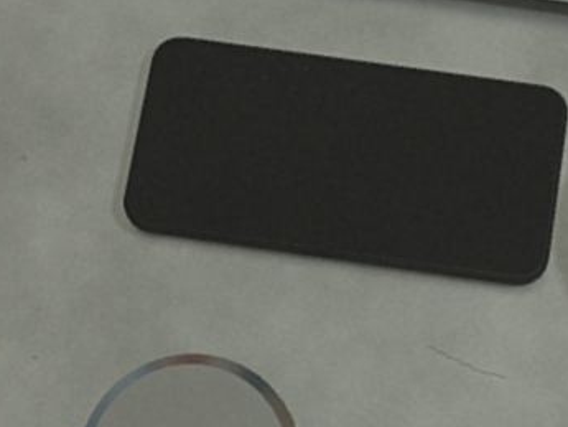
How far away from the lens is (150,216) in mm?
702

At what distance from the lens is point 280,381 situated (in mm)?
690

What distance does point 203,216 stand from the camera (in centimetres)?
70.0

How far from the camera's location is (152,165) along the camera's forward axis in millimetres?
707

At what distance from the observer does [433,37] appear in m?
0.72

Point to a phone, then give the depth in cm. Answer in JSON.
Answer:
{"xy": [348, 160], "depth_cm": 70.2}

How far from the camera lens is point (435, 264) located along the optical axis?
689mm

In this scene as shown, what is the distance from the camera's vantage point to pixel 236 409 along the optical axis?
564 millimetres

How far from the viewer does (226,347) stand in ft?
2.28
